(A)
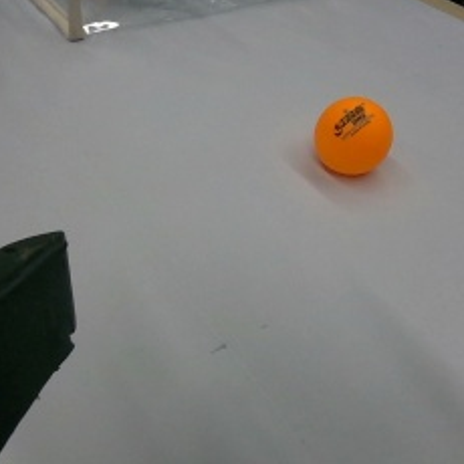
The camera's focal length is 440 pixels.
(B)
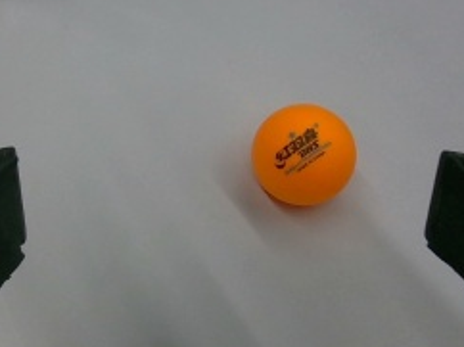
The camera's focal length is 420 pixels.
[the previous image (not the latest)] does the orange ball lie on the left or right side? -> right
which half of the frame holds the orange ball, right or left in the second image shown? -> right
